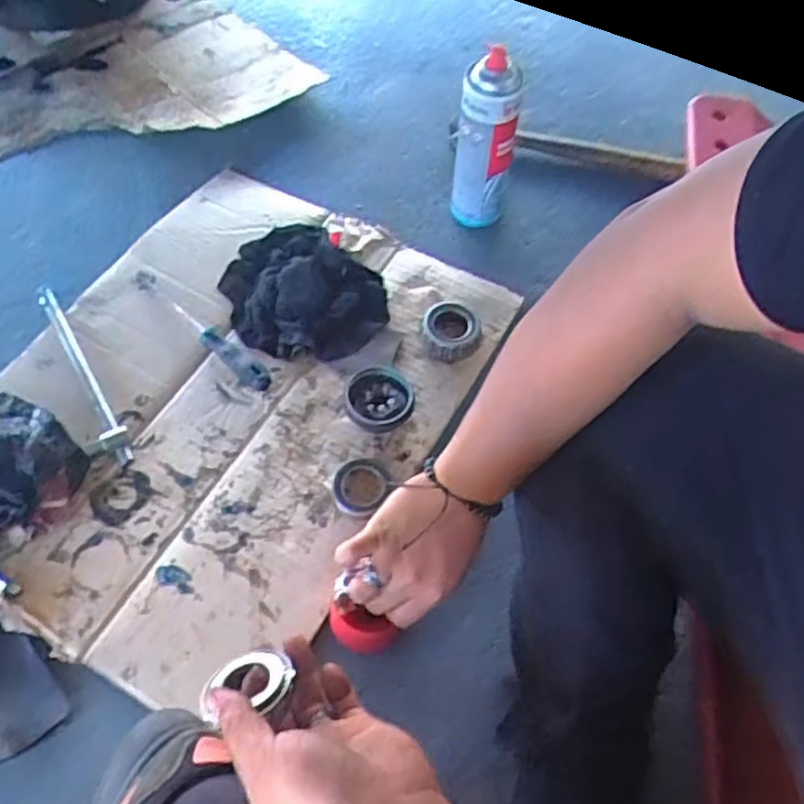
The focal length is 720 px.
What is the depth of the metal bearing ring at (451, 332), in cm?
80.5
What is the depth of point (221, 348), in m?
0.778
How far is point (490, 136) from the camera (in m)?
0.799
